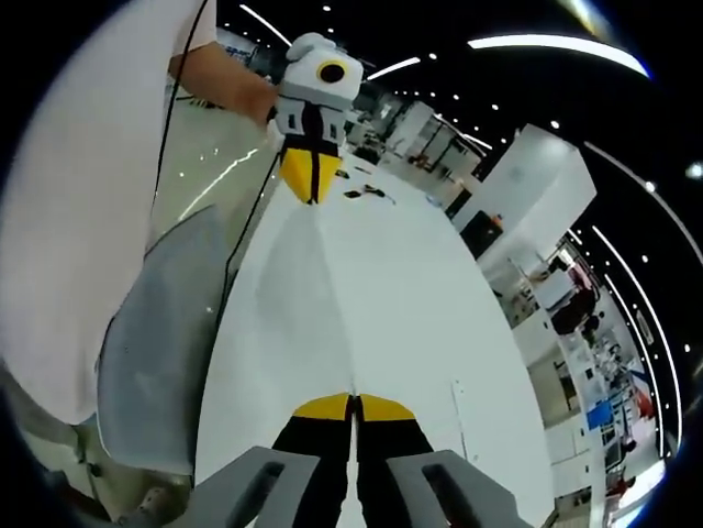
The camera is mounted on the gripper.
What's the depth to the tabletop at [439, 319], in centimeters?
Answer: 71.3
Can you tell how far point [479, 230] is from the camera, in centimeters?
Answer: 253.7
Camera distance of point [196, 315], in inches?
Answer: 12.8
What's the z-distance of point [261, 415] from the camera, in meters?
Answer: 0.311
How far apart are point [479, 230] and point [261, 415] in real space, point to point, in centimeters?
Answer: 294.5
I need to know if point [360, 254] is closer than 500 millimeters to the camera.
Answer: no
